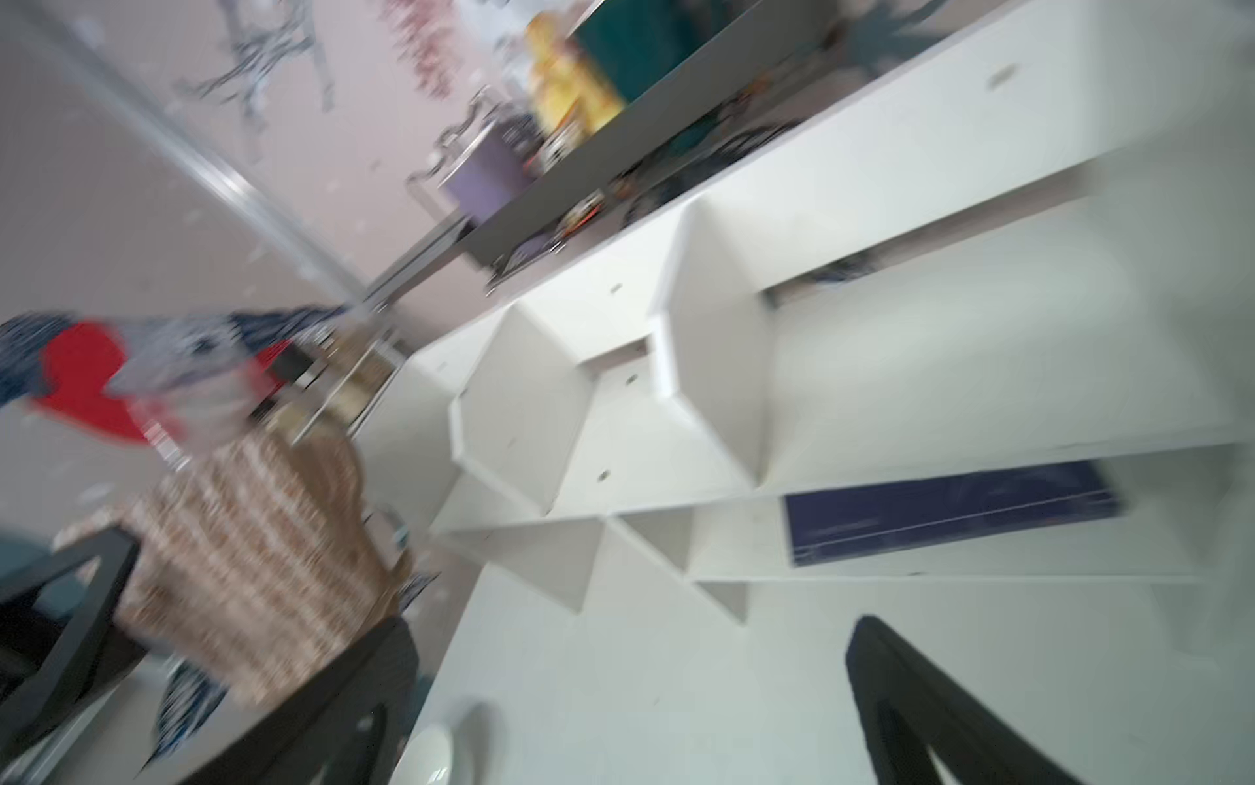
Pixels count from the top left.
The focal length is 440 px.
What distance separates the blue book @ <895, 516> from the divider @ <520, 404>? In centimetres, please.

30.1 cm

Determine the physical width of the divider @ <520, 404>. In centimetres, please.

11.1 cm

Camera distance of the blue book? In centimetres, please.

31.2 cm

